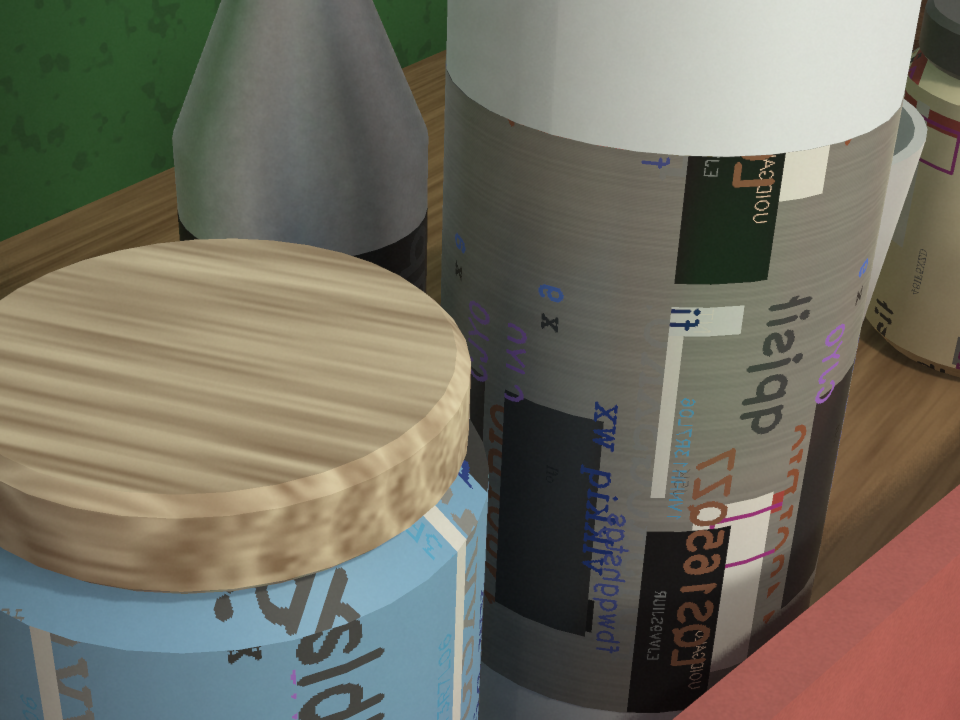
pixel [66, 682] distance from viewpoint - 19 cm.
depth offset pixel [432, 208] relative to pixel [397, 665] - 36 cm.
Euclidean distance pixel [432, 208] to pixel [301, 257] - 33 cm.
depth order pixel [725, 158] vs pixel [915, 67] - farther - Pixel [915, 67].
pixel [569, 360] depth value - 24 cm.
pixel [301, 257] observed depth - 23 cm.
